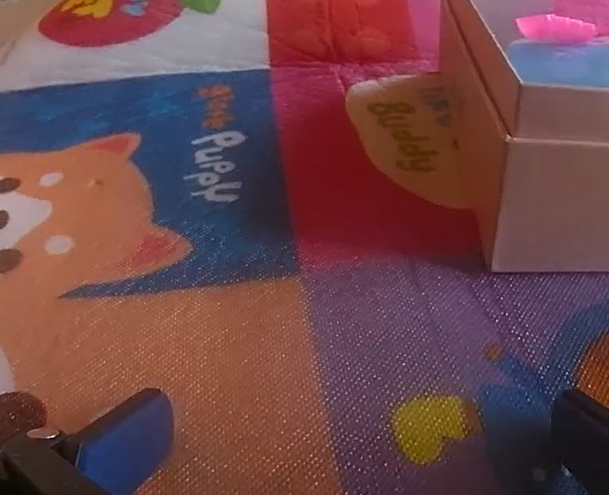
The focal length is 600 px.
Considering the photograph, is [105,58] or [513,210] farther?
[105,58]

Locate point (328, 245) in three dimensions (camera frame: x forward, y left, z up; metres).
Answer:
(0.208, -0.008, 0.001)

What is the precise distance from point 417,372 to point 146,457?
0.08m

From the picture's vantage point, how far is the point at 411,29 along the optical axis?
0.36 meters

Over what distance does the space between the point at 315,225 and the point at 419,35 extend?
20.5 cm

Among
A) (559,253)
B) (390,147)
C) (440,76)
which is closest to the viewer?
(559,253)

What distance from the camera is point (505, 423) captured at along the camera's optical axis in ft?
0.46

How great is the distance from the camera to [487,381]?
6.03 inches

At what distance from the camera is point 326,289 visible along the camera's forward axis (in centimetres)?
18.9

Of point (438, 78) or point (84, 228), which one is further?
point (438, 78)

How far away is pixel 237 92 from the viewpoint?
318 mm

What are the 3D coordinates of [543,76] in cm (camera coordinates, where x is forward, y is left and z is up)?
(21.1, -9.1, 6.7)

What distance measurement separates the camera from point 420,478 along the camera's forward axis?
131 mm

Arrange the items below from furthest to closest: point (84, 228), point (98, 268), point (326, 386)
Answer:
point (84, 228) → point (98, 268) → point (326, 386)

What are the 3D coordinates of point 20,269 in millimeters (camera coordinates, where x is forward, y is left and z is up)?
(202, 105, -8)

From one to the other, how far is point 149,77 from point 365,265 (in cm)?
20.5

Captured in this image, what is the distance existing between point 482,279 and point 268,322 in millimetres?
70

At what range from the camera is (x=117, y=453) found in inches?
4.23

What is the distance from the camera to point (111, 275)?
0.654ft

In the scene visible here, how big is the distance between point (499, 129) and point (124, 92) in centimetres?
22.9

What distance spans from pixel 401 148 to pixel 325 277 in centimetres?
9.2

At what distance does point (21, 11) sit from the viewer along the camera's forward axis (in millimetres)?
876

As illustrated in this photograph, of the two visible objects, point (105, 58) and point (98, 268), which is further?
point (105, 58)
